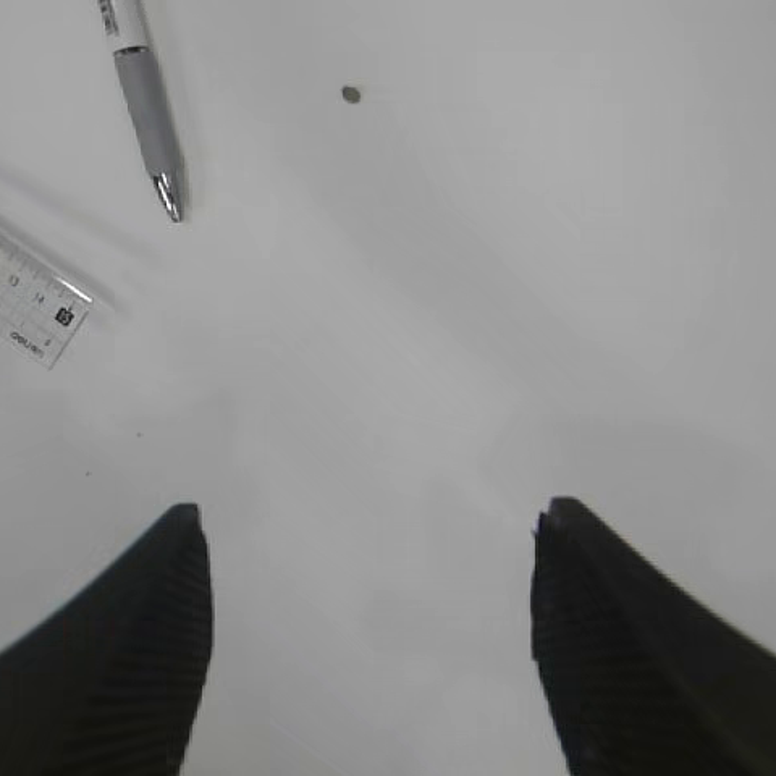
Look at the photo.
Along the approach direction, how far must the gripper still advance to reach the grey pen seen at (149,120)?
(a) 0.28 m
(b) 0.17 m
(b) 0.17 m
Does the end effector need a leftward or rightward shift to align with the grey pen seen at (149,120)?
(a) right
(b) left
(b) left
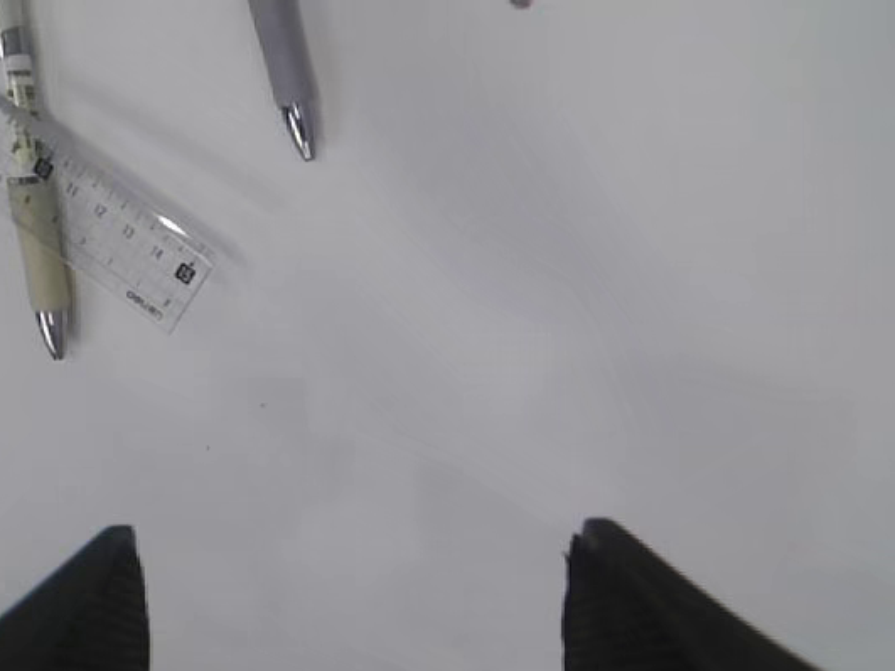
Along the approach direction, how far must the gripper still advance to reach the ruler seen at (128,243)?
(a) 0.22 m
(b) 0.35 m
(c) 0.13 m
(c) 0.13 m
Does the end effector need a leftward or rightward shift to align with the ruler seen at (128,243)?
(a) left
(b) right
(a) left
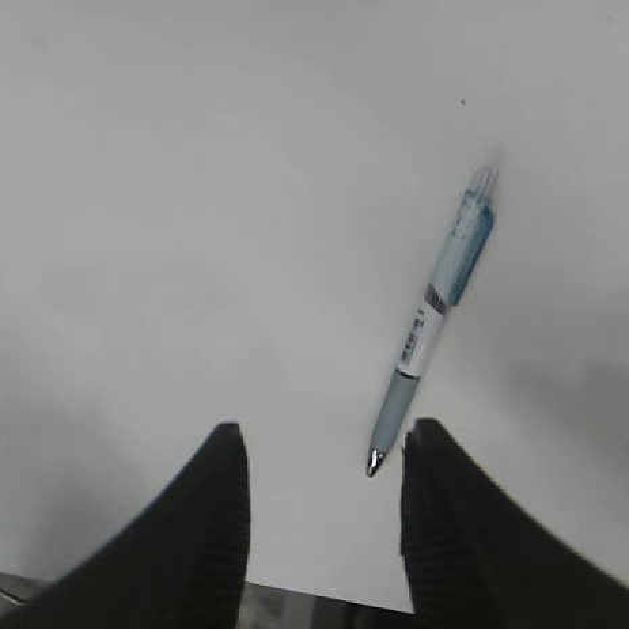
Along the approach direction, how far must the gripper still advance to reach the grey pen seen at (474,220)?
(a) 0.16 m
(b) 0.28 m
(a) 0.16 m
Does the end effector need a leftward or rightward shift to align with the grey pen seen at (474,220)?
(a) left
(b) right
(b) right
